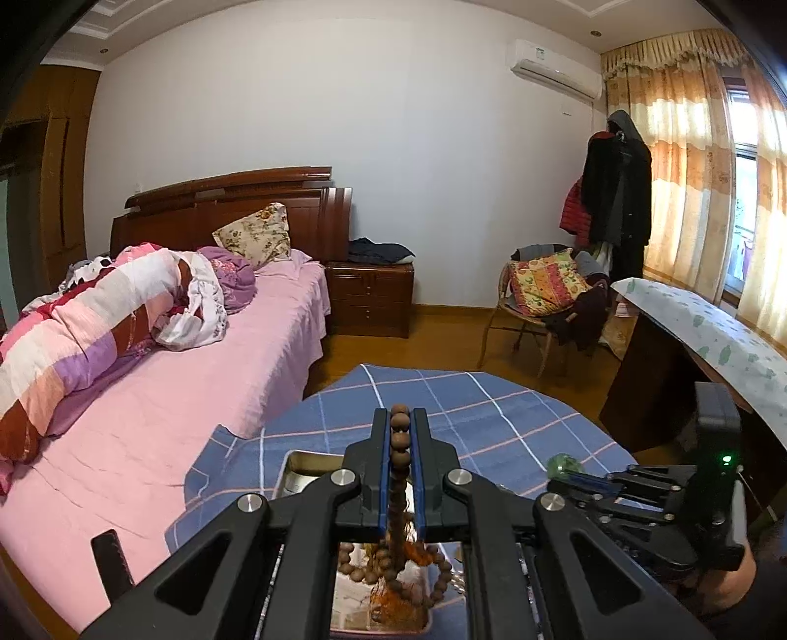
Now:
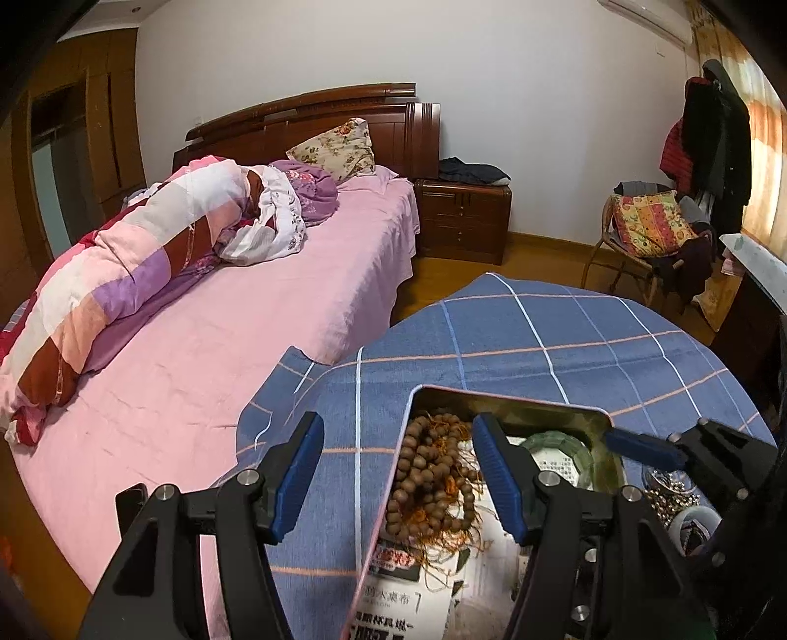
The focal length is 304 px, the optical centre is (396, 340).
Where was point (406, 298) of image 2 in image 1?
[318, 376]
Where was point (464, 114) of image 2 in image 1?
[374, 195]
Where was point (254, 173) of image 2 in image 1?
[184, 261]
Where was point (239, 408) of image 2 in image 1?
[184, 471]
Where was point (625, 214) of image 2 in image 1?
[521, 278]
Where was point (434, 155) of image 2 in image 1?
[344, 238]
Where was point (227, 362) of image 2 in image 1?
[169, 436]
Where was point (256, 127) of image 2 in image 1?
[188, 203]
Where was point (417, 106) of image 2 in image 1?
[331, 190]
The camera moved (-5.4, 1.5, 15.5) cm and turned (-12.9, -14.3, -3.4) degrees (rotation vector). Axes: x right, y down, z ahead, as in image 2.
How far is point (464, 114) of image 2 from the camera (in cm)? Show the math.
In image 1: (374, 195)
Lens distortion: too large to triangulate
Depth by eye ≈ 145.6 cm
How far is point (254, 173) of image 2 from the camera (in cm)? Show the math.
In image 1: (184, 261)
Lens distortion: too large to triangulate
Depth by eye ≈ 85.4 cm
